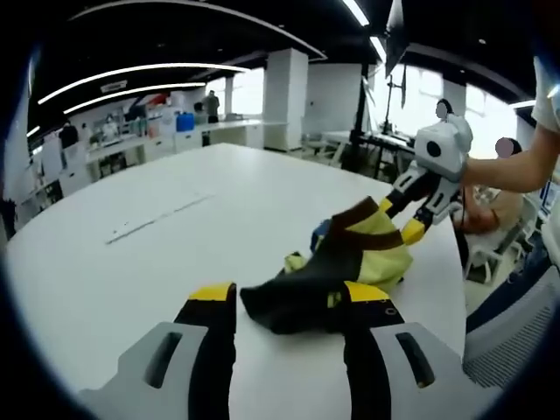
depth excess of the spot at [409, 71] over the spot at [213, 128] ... 0.35m
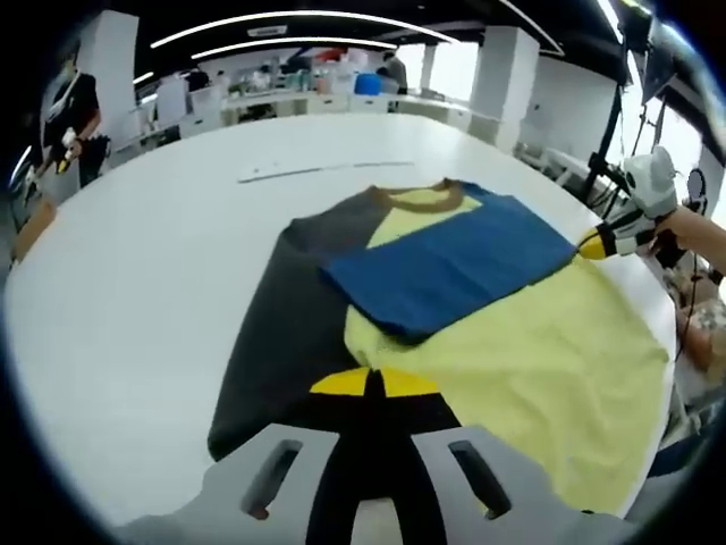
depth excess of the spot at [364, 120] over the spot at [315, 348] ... 0.58m
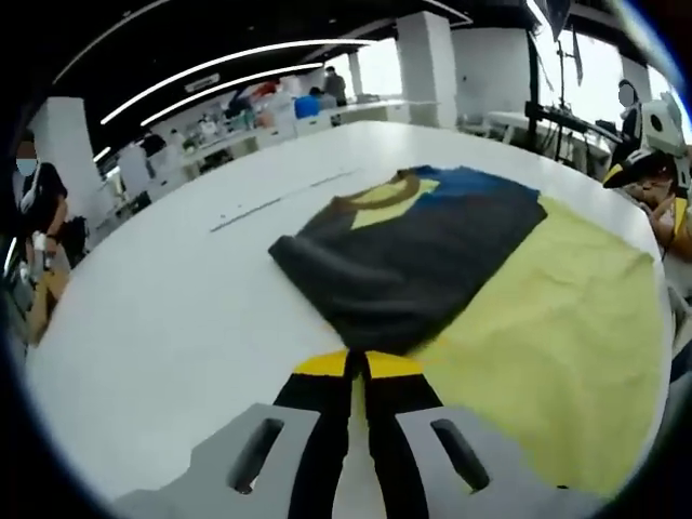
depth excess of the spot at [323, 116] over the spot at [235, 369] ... 1.95m
